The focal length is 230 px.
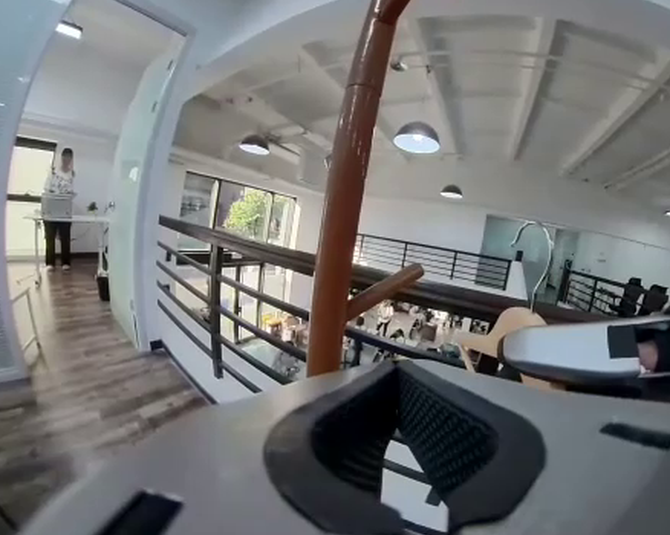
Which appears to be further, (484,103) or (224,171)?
(224,171)

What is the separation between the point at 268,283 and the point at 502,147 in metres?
7.57

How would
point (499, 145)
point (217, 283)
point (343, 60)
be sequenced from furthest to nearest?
1. point (499, 145)
2. point (343, 60)
3. point (217, 283)

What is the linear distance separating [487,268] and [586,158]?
368.3 centimetres

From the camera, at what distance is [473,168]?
5.11 meters

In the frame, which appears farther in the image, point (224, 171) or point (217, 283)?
point (224, 171)

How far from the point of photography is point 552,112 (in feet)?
7.57

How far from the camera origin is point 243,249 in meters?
1.14

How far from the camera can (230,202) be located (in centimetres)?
570.7

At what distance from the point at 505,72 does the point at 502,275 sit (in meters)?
4.88

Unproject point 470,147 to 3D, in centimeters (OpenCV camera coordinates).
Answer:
(327.3, -303.8, 465.0)

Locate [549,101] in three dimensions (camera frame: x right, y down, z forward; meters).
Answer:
(3.316, -2.717, 2.132)

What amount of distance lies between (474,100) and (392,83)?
4.955 feet

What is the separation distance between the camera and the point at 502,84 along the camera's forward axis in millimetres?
2306

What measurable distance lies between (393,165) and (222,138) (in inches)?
180.08

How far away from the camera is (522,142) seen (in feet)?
11.71

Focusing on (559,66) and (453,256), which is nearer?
(559,66)

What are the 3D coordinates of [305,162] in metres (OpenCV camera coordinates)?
(-0.702, -2.216, 4.748)

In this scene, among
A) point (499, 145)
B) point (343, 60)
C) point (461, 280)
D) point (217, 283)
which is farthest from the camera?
point (461, 280)

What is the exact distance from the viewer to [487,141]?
13.414 ft

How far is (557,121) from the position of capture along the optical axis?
244.0 cm

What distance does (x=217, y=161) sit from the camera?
4527 millimetres

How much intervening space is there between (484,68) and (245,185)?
5.76m
